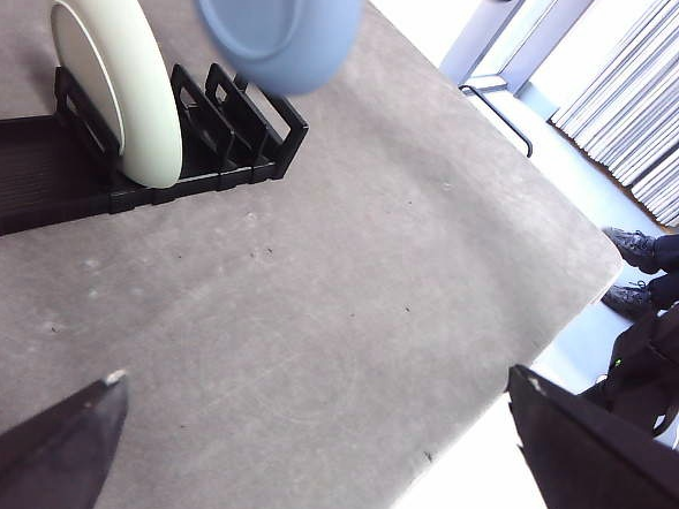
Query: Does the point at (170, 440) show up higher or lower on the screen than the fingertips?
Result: lower
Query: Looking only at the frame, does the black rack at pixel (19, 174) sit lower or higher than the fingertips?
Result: higher
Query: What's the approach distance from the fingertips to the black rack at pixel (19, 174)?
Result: 348 mm
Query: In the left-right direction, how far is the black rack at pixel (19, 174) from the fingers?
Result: left: 261 mm
